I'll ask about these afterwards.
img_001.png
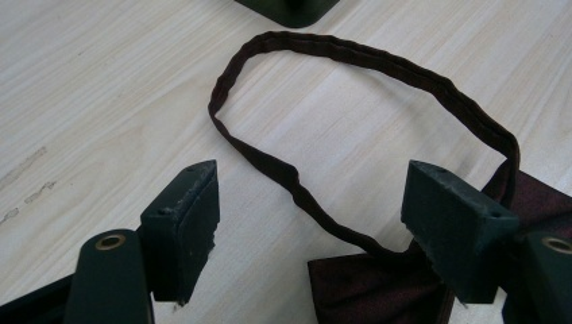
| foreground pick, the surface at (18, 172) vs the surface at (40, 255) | the surface at (40, 255) |
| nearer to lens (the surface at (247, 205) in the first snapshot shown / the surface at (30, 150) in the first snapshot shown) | the surface at (247, 205) in the first snapshot shown |
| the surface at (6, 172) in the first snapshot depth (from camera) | 17.4 cm |
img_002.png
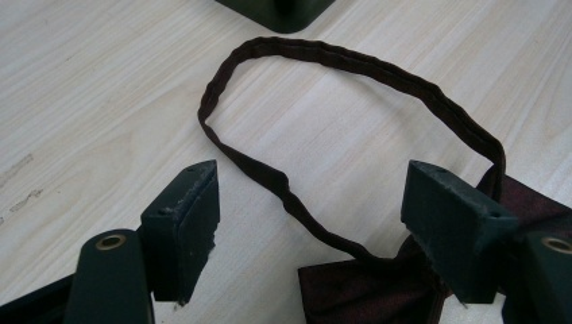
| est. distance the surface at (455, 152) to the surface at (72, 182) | 21.3 cm |
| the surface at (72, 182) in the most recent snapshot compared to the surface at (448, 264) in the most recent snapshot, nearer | the surface at (448, 264) in the most recent snapshot |
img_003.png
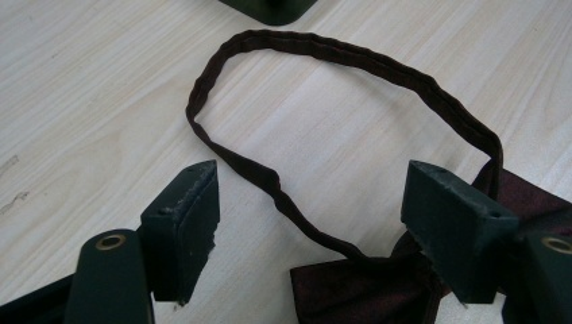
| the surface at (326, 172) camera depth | 15.1 cm |
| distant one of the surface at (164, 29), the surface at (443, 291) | the surface at (164, 29) |
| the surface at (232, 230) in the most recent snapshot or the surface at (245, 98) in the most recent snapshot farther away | the surface at (245, 98) in the most recent snapshot |
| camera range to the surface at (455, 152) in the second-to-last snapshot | 15.4 cm |
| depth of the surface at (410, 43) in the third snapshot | 17.9 cm |
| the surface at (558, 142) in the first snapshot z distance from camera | 14.9 cm |
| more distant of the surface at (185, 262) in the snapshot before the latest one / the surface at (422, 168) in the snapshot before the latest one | the surface at (422, 168) in the snapshot before the latest one |
